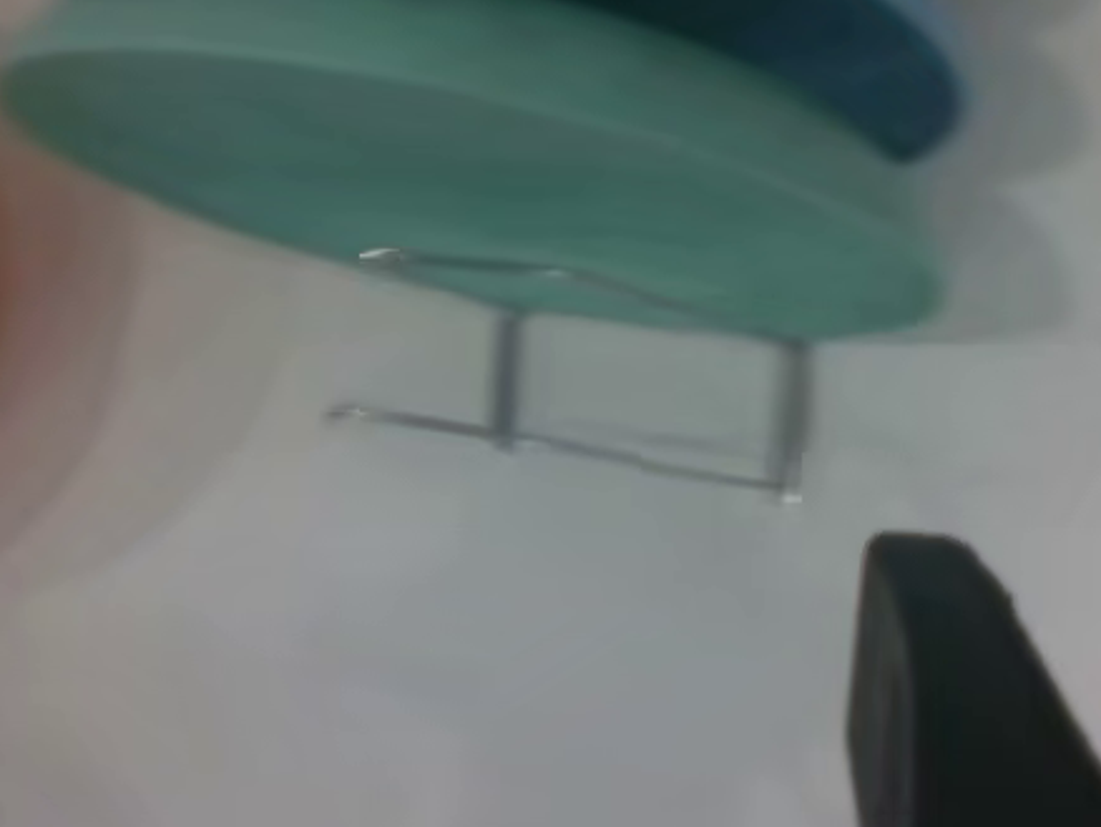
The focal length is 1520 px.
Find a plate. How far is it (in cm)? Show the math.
Position in the image: (343, 111)
Endpoints: (44, 20), (936, 265)
Span in pixels = sqrt((936 - 44)^2 + (265 - 20)^2) = 925 px
Real span ≈ 16.8 cm
Depth = focal length * real span / span in pixels = 1520 * 16.8 / 925 = 27.6 cm
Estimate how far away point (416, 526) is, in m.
0.443
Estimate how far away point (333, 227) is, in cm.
37.0
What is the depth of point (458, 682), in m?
0.429
